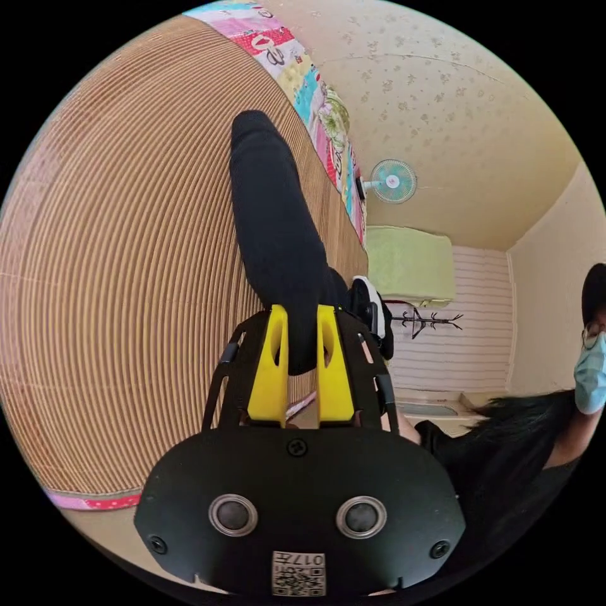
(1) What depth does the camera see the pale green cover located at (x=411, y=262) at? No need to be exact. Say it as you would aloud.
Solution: two hundred forty-two centimetres
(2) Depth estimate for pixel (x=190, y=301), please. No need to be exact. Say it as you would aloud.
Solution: twenty centimetres
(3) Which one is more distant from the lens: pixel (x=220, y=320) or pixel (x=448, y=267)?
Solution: pixel (x=448, y=267)
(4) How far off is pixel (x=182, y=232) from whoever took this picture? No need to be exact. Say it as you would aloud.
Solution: eighteen centimetres
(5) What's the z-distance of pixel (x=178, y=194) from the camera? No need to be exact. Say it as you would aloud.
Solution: sixteen centimetres
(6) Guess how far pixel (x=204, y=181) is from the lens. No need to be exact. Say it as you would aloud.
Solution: nineteen centimetres
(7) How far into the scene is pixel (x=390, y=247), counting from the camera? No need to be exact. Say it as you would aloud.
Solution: two hundred fifty-one centimetres
